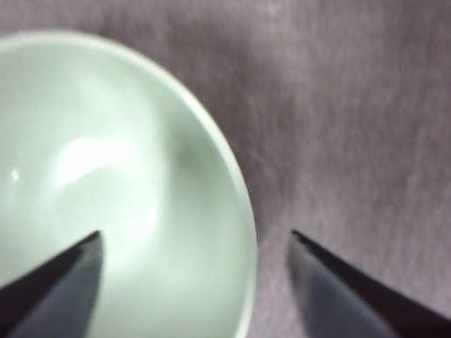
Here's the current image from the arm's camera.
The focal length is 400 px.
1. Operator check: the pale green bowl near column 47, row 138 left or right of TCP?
Left.
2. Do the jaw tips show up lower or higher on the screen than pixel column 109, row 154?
Lower.
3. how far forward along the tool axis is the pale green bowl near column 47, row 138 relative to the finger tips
About 58 millimetres.
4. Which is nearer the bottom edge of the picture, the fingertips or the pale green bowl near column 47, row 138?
The fingertips.
